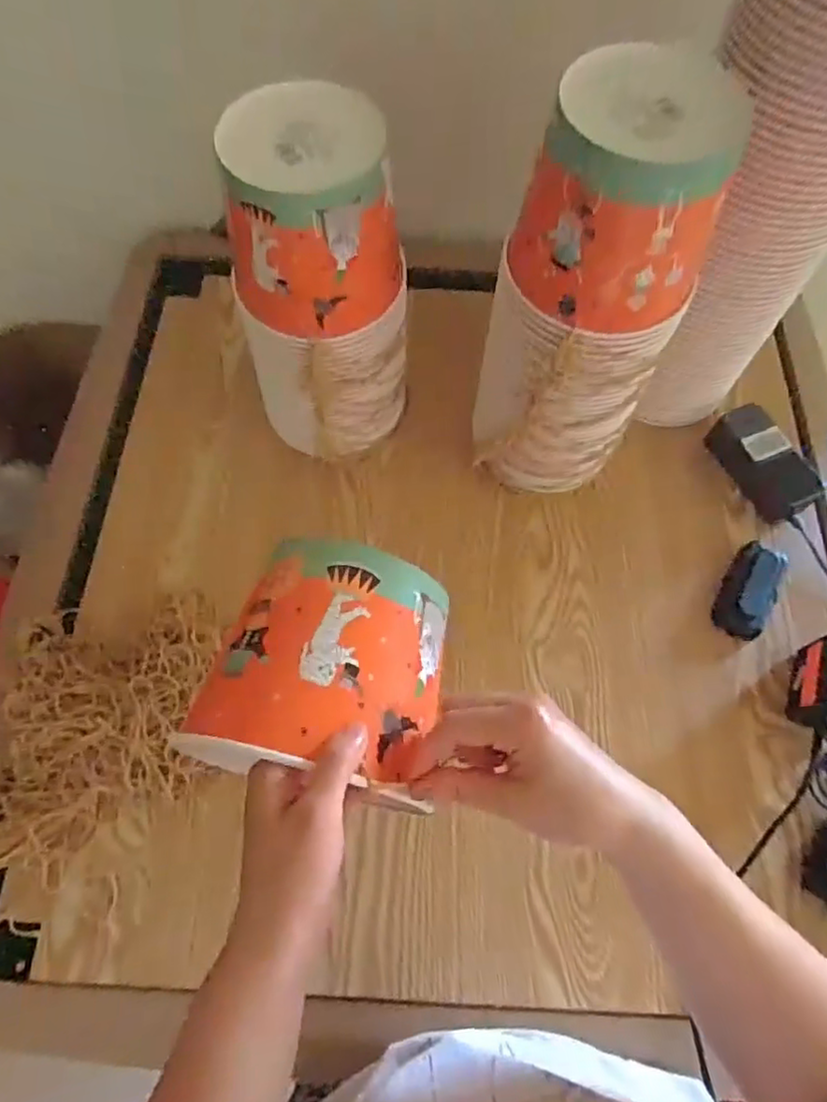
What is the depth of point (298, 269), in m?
0.569
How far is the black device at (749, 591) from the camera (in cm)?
68.4
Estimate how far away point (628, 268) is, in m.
0.526
